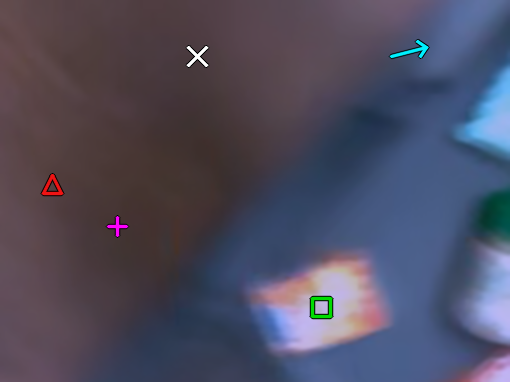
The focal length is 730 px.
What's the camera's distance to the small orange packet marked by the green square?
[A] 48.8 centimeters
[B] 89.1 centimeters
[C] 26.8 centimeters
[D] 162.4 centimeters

A

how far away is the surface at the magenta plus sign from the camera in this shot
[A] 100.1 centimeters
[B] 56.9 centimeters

B

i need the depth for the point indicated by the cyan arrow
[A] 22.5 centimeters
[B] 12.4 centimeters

A

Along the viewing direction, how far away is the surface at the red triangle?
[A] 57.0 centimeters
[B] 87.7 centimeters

A

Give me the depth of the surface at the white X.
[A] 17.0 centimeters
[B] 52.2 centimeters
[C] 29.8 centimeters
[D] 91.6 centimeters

B

